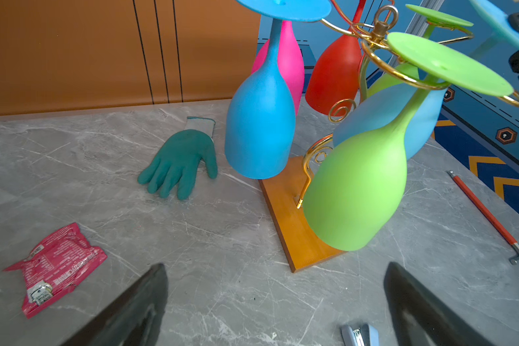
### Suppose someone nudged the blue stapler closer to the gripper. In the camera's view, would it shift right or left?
Left.

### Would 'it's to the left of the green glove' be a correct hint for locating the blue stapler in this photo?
No.

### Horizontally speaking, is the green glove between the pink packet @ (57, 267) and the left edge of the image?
No.

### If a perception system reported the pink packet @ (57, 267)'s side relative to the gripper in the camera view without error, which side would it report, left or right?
Left.

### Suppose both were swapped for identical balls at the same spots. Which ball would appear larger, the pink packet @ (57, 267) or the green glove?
The pink packet.

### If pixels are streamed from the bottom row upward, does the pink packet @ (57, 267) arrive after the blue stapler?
Yes.

